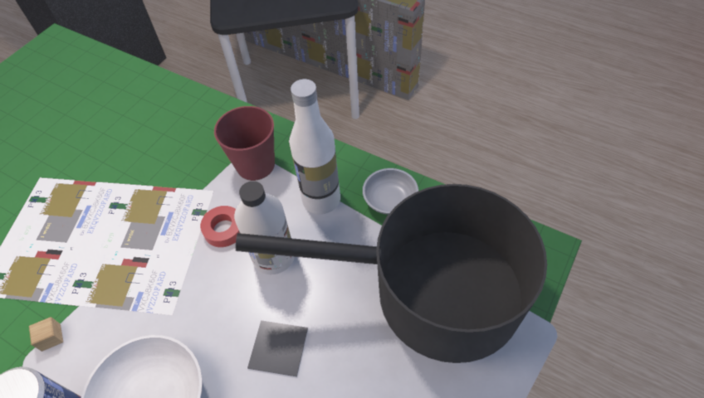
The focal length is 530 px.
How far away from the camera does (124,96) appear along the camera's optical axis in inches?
38.55

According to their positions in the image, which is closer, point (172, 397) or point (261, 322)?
point (172, 397)

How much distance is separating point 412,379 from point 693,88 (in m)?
1.85

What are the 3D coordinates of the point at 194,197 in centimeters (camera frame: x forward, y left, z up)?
(83.7, 24.8, 0.2)

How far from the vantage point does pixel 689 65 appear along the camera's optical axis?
79.04 inches

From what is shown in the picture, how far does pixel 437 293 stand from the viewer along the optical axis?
720 mm

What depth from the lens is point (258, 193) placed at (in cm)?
63.7

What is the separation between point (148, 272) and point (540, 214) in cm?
125.8

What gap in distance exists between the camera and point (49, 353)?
701 millimetres

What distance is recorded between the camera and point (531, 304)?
0.59 metres

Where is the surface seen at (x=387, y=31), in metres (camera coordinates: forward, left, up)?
(1.769, -0.118, 0.558)

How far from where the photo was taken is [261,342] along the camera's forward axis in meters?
0.69

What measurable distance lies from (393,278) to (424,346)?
11.8cm

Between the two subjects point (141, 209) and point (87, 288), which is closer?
point (87, 288)

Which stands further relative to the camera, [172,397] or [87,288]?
[87,288]

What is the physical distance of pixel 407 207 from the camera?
693mm

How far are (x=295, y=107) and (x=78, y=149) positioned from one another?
476 millimetres
